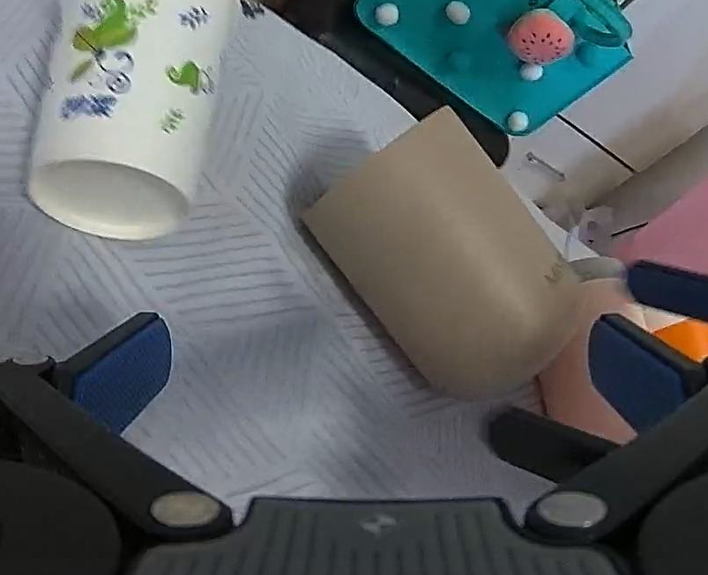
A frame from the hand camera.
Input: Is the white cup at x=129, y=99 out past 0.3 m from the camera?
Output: no
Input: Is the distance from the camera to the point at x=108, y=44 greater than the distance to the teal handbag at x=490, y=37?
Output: no
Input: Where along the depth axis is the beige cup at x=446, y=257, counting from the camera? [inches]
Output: It's about 9.3 in away.
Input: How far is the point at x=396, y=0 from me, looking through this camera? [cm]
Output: The camera is 67.4 cm from the point at x=396, y=0.
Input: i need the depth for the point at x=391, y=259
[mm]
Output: The depth is 242 mm.
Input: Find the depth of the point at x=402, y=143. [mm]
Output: It's roughly 229 mm from the lens.
